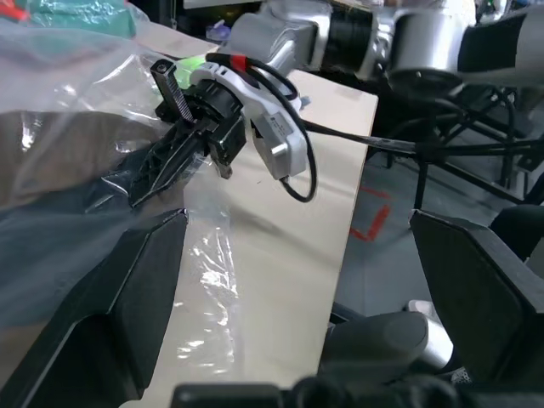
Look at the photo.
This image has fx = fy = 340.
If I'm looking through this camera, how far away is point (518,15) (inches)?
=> 10.5 inches, roughly.
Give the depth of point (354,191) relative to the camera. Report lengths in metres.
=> It's about 0.434 metres away.
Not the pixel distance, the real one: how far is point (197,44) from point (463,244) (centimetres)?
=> I'd say 77.1 centimetres.
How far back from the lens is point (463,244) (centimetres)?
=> The camera is 7.5 centimetres from point (463,244).
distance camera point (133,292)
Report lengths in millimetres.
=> Estimated at 65 millimetres.
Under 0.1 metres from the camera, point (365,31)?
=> no
